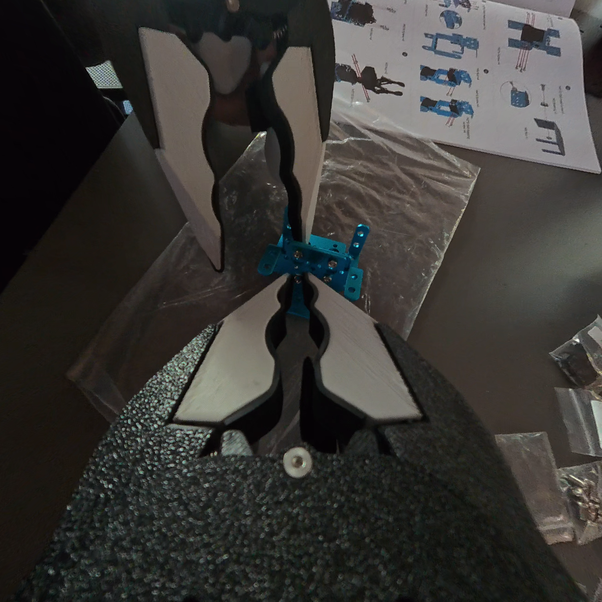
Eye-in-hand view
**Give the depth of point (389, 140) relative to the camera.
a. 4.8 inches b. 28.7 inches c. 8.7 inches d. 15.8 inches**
c

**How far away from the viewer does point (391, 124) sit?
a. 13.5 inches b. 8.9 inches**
b

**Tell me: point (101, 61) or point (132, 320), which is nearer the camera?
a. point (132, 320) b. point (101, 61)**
a

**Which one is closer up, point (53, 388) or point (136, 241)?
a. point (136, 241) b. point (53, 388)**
b

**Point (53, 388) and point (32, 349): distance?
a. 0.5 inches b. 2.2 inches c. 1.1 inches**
c

